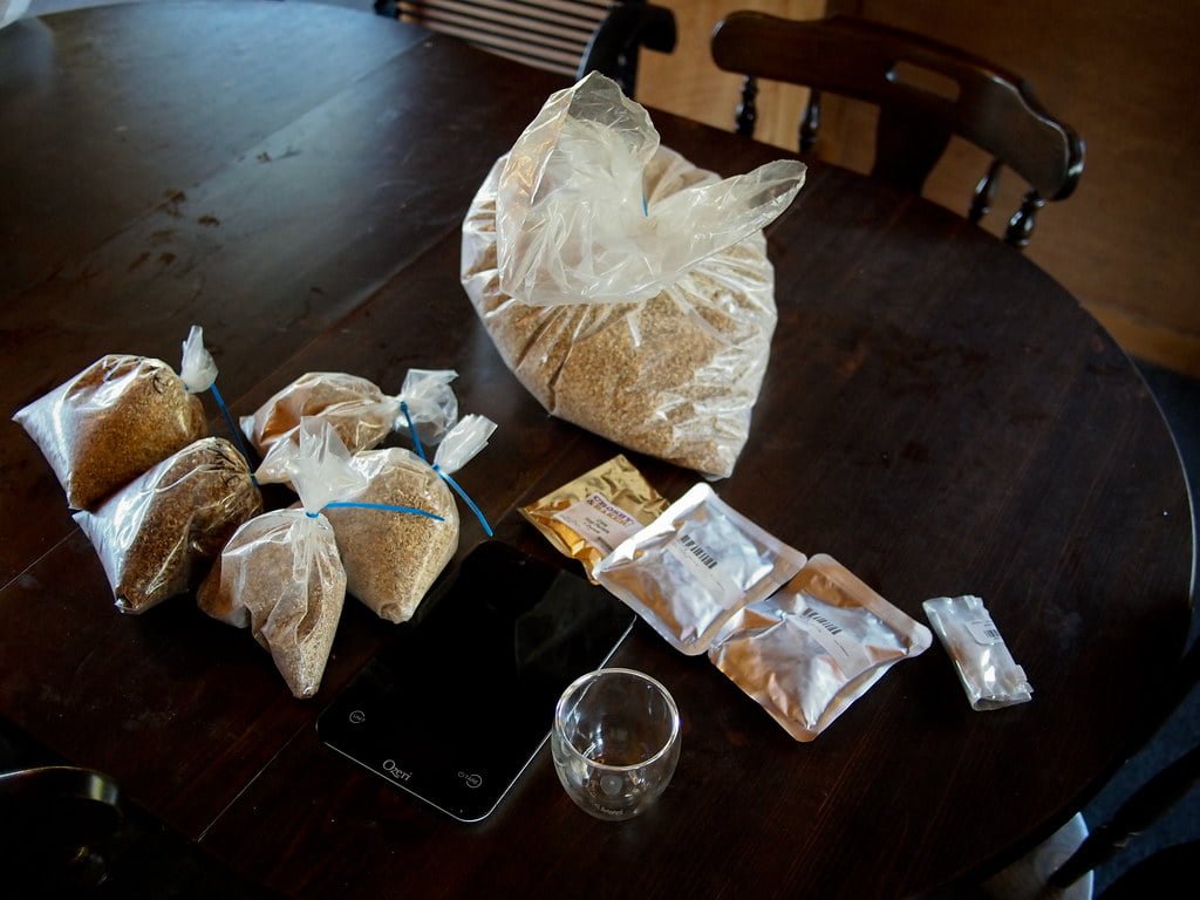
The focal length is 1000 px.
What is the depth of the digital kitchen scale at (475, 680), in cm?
75.6
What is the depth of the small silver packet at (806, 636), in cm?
77.0
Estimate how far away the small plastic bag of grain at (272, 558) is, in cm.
75.5
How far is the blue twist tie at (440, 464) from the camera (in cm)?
90.1
